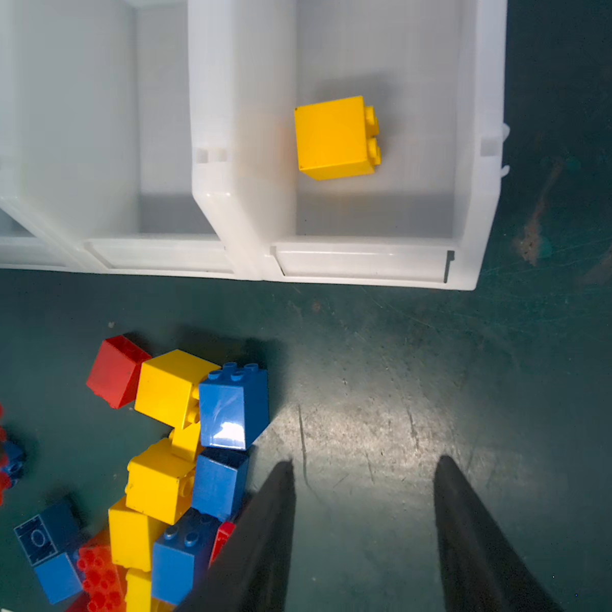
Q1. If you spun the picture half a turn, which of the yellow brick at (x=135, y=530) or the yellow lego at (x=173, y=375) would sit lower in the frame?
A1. the yellow lego

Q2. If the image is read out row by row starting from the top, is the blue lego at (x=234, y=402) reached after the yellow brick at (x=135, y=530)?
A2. no

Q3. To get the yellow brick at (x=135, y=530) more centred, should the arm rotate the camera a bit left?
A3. yes

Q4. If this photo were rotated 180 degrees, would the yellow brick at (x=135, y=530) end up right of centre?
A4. yes

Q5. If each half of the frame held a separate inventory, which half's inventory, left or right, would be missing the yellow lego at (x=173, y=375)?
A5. right

